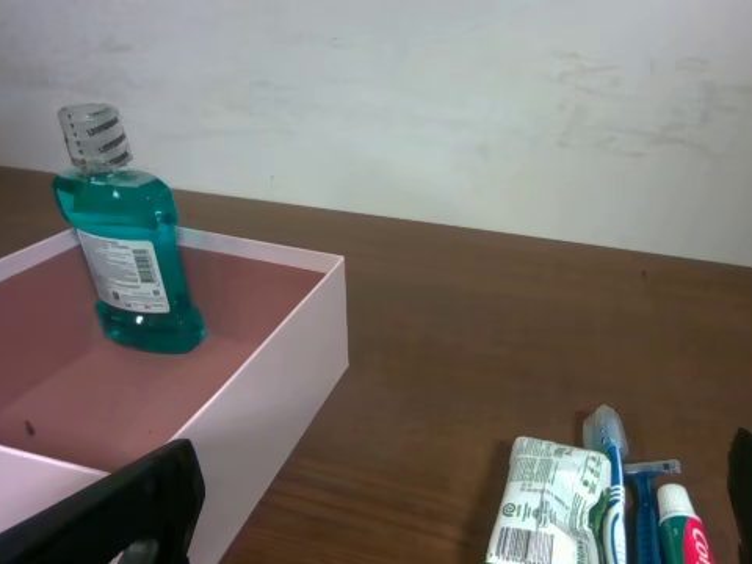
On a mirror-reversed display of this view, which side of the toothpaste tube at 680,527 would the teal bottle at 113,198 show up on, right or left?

Right

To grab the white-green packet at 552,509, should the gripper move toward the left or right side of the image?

Right

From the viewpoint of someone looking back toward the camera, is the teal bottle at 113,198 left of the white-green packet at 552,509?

No

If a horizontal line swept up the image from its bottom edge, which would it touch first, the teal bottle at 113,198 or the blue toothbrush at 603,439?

The blue toothbrush

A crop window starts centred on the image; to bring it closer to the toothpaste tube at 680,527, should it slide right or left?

Right

